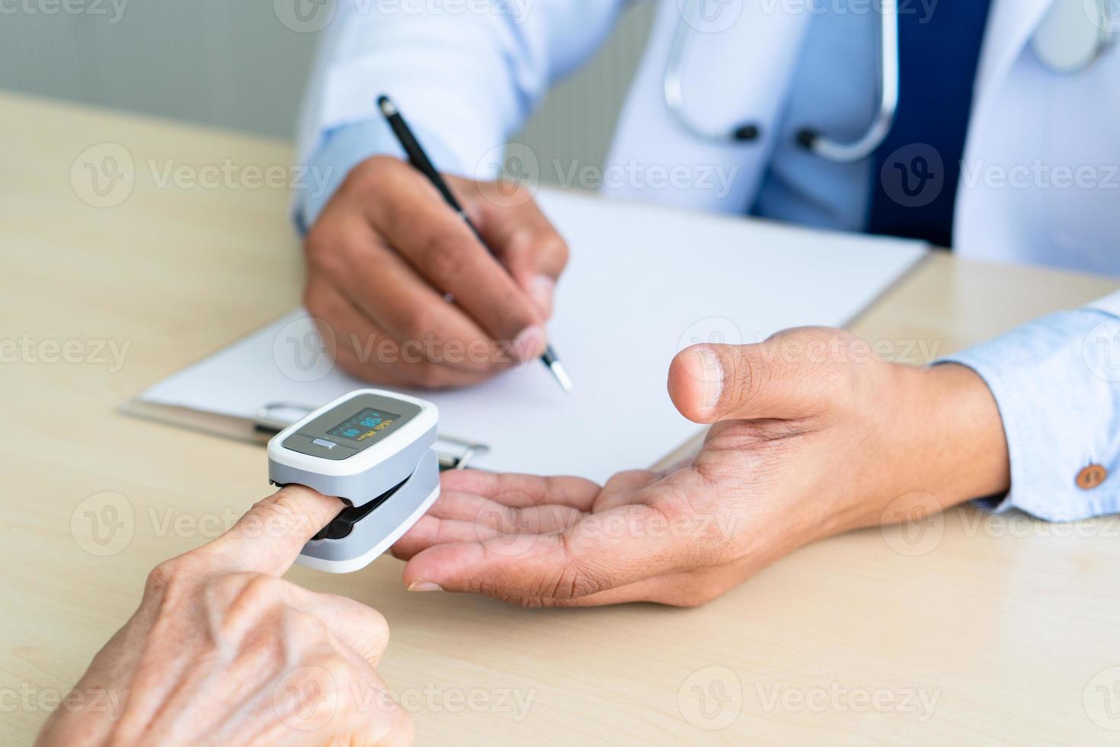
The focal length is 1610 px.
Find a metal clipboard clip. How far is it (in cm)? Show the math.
Position in the image: (296, 411)
Edges: (257, 415), (486, 451)
Apparent size = sqrt((486 - 257)^2 + (451 - 415)^2) = 232 px
Physical size: about 7.8 cm
Distance from the camera = focal length * physical size / apparent size = 1610 * 7.8 / 232 = 54.1 cm
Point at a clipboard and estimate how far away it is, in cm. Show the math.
Position in the image: (586, 335)
Edges: (121, 408), (916, 262)
Apparent size = sqrt((916 - 121)^2 + (408 - 262)^2) = 808 px
Physical size: about 30.9 cm
Distance from the camera = focal length * physical size / apparent size = 1610 * 30.9 / 808 = 61.6 cm
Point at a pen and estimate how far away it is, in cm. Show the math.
Position in the image: (454, 203)
Edges: (380, 97), (570, 391)
Apparent size = sqrt((570 - 380)^2 + (391 - 97)^2) = 350 px
Physical size: about 13.1 cm
Distance from the camera = focal length * physical size / apparent size = 1610 * 13.1 / 350 = 60.3 cm
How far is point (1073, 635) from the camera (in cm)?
46.1
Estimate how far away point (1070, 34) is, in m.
0.654
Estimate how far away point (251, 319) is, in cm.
63.8
